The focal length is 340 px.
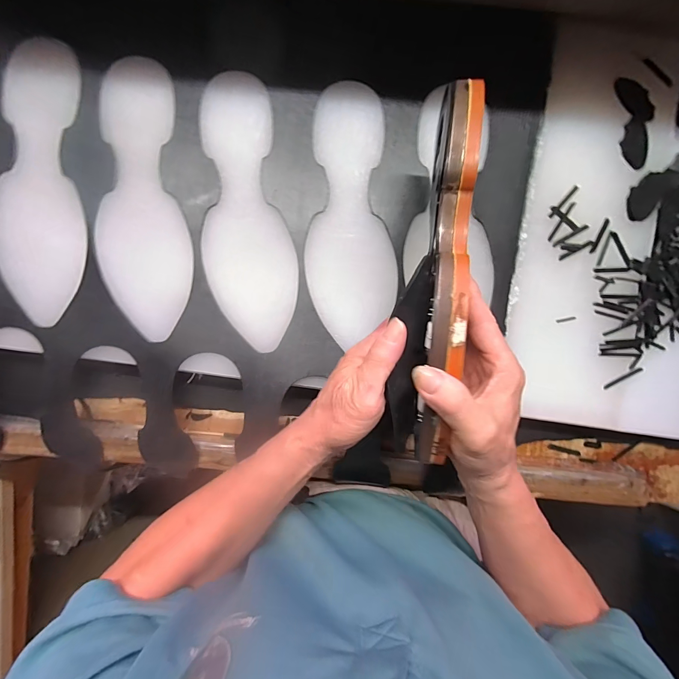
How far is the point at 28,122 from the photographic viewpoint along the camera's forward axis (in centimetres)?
35.3

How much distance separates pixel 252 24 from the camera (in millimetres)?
337

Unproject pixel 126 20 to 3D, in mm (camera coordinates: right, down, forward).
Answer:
(-209, -314, 337)

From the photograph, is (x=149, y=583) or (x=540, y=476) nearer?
(x=149, y=583)

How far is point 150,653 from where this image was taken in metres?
0.212

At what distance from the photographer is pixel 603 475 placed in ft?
1.378

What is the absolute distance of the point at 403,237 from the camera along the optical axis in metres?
0.369

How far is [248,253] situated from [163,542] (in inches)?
10.83

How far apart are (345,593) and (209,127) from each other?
1.432 feet

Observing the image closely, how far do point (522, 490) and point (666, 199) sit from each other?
372 millimetres

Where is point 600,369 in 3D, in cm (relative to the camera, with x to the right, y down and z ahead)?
(29.0, 3.4, 38.2)

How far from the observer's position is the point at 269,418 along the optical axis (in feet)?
1.198

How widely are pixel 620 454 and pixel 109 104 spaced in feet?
2.345

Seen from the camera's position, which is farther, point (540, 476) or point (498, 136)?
point (540, 476)

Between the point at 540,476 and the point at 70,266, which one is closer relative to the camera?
the point at 70,266

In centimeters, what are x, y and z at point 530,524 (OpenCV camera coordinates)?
(15.6, 15.1, 28.0)

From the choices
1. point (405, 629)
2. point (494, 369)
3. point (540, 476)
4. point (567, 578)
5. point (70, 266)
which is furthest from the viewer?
point (540, 476)

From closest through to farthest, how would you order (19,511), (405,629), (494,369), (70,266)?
1. (405,629)
2. (494,369)
3. (70,266)
4. (19,511)

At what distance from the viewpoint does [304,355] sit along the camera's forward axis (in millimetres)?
369

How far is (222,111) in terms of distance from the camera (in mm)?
360

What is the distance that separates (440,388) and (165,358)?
0.943 feet

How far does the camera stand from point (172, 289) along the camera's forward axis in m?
0.362

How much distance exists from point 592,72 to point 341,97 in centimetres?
27.1
